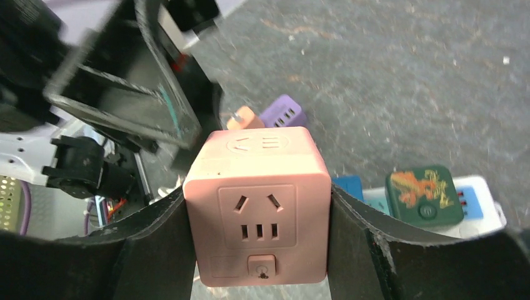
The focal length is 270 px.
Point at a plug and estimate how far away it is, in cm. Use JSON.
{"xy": [256, 187], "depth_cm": 10.6}
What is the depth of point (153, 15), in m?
0.17
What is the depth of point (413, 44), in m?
0.41
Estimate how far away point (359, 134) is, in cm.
38.9
